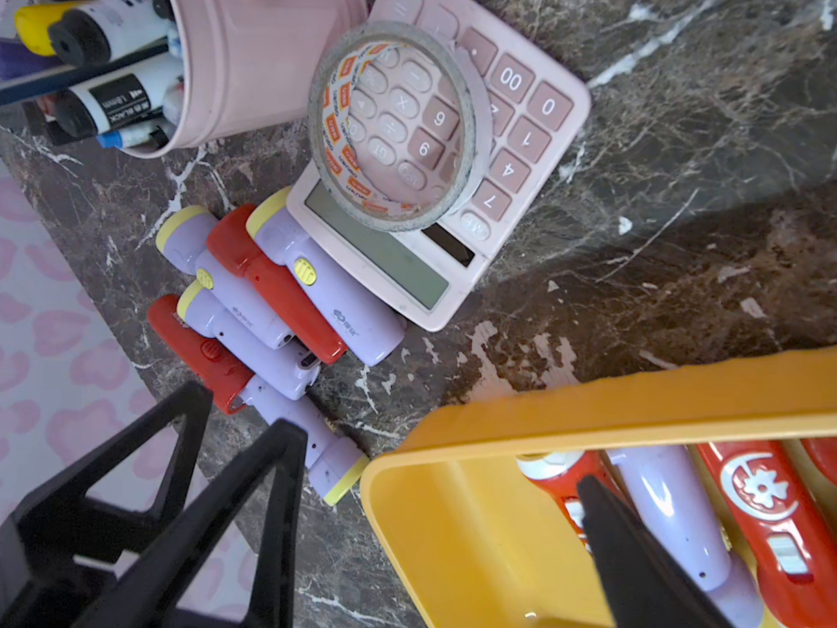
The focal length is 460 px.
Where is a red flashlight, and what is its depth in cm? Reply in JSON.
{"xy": [821, 592], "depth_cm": 20.6}
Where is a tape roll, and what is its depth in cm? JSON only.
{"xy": [389, 214], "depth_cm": 24.0}
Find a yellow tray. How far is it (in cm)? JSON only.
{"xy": [493, 564], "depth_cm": 35.0}
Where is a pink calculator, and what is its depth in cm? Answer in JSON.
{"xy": [420, 268], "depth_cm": 28.1}
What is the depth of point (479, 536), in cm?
35.0
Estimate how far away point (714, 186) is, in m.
0.210
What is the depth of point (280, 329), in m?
0.334
